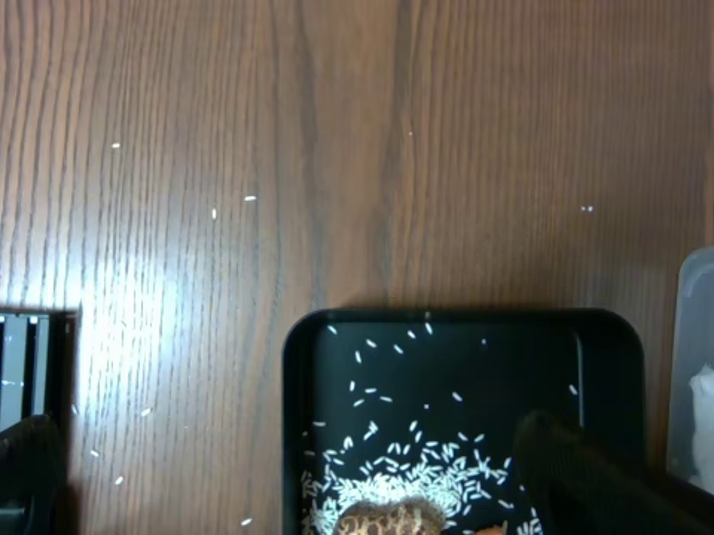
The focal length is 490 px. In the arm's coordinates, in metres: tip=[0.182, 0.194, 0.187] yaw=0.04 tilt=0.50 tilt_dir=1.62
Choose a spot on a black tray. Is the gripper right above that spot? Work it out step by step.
Black tray: at (502, 357)
Going straight down, the gripper lands at: (288, 345)
Gap right in the picture: about 0.127 m
Gap up in the picture: about -0.010 m
Picture right, in the arm's axes = (cos(yaw), sin(yaw)) = (cos(0.04), sin(0.04)) = (0.999, 0.040)
Picture up, in the arm's axes = (-sin(yaw), cos(yaw)) = (-0.040, 0.999)
Move = gap right * picture right + gap up * picture up = 0.127 * (0.999, 0.040) + (-0.010) * (-0.040, 0.999) = (0.127, -0.005) m
Target = tip + move = (0.182, 0.194) + (0.127, -0.005) = (0.309, 0.189) m
Distance to move = sqrt(0.127^2 + (-0.005)^2) = 0.127 m
Lined up (within 0.02 m)? 0.127 >= 0.02, so no
